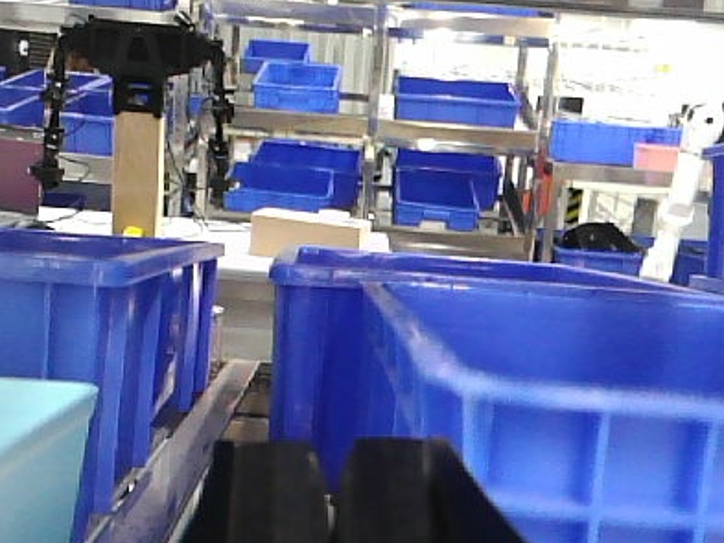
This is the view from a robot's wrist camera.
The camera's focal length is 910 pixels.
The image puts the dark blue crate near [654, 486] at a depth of 24 cm.
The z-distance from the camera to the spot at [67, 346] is 52 cm.
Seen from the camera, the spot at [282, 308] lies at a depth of 67 cm.
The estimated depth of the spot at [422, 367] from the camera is 27 cm.
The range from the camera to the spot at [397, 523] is 10 cm.
